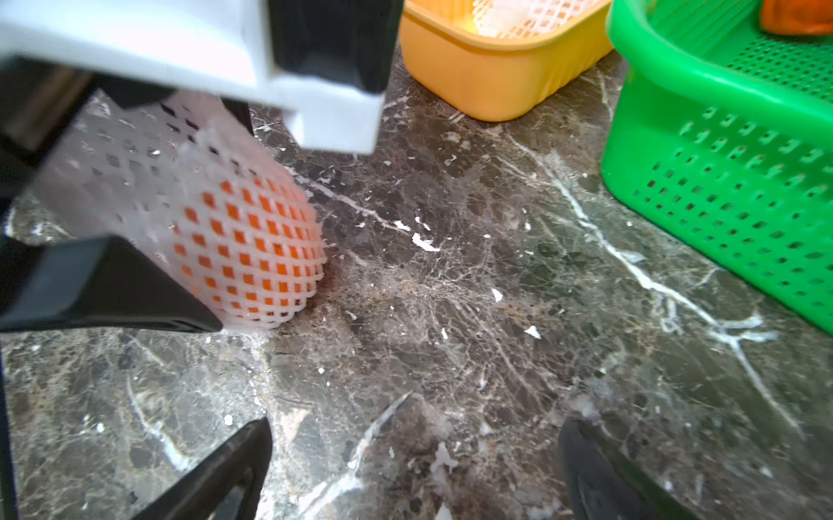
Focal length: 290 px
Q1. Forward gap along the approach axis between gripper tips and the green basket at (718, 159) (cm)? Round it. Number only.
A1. 8

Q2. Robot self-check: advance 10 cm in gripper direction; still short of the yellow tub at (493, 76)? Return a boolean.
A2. True

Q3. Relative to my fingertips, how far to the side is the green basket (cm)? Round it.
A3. 14 right

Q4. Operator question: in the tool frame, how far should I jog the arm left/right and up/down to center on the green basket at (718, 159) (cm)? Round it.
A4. 14 right, 7 up

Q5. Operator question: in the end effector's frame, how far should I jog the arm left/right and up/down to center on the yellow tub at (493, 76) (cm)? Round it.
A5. 6 right, 11 up

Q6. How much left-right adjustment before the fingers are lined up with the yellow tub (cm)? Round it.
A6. 6 right

